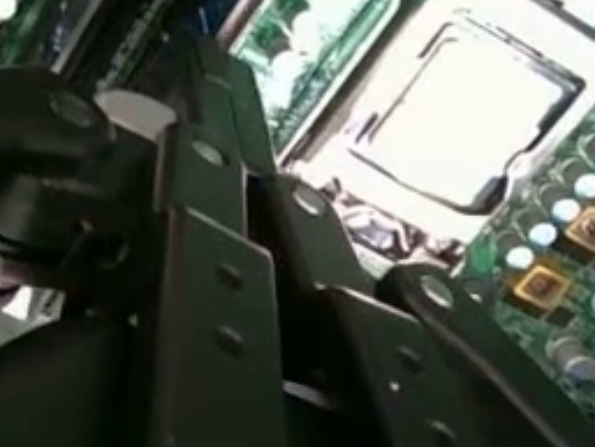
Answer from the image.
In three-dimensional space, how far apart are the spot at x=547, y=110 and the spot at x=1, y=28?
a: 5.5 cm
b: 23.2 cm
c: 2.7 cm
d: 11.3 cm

d

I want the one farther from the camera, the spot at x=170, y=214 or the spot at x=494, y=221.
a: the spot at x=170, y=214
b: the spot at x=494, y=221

b

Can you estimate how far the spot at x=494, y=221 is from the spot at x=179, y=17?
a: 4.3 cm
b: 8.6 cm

b

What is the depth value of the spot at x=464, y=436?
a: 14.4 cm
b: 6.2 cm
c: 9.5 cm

c

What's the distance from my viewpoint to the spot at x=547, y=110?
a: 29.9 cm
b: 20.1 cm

b

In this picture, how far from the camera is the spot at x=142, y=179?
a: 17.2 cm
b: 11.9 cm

b

